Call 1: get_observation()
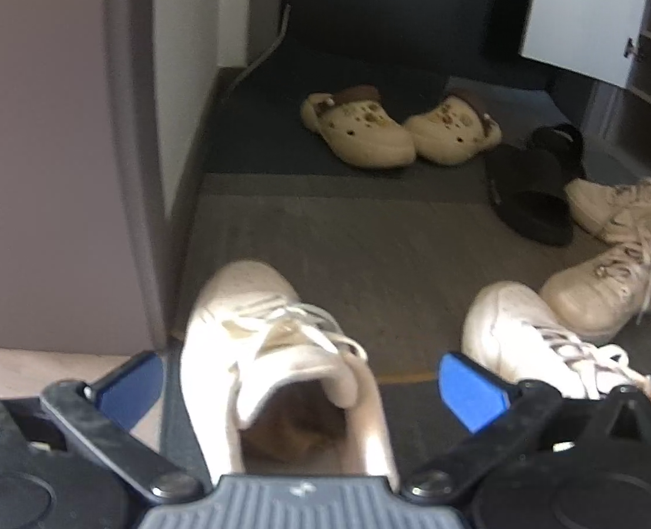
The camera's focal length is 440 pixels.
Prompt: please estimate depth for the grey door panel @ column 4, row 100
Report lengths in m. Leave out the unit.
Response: 0.205

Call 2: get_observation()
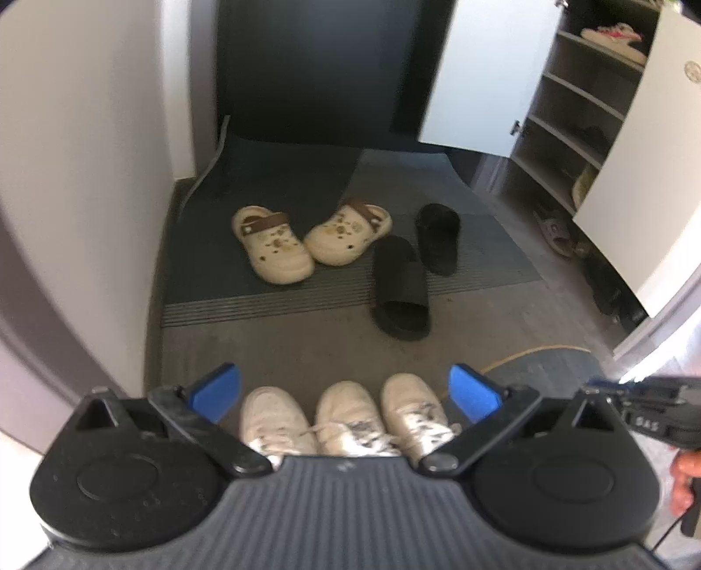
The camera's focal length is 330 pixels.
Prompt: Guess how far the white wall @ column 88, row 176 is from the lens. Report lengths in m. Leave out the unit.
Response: 0.285

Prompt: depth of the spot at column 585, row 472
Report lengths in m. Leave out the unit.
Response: 0.048

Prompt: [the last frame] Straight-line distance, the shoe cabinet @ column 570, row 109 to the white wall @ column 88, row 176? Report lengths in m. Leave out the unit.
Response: 1.421

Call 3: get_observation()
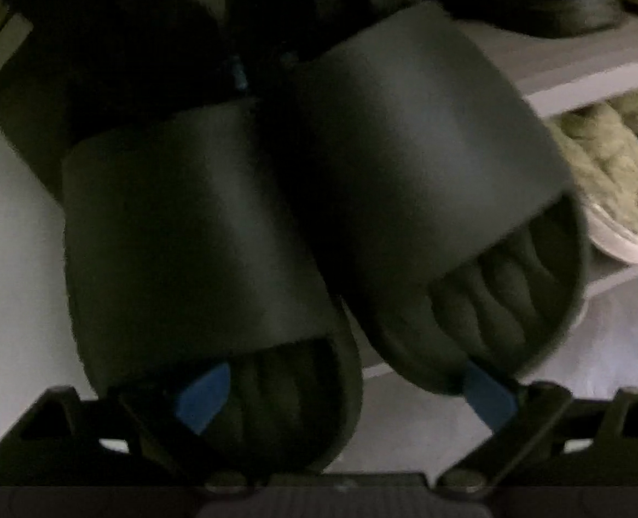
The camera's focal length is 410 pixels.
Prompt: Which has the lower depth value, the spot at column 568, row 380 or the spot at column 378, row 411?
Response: spot at column 568, row 380

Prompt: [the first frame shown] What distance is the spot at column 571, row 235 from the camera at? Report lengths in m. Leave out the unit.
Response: 0.576

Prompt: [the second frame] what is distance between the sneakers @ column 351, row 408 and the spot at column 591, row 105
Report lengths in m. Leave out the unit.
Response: 1.320

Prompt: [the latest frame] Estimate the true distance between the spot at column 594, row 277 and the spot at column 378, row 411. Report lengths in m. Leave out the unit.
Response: 0.344

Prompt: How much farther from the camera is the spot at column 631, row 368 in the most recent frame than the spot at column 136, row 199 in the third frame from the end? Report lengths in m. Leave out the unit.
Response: 0.114

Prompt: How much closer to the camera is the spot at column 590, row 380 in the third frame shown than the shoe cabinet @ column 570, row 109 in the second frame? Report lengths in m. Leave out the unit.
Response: 0.485

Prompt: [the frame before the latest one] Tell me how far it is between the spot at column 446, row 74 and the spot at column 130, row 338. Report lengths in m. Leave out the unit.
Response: 1.006

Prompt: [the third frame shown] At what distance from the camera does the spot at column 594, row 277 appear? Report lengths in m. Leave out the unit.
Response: 0.304

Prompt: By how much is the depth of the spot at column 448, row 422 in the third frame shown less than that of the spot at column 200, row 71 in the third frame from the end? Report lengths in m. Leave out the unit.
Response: 0.132

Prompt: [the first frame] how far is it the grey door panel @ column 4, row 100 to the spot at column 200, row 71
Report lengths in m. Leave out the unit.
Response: 0.444

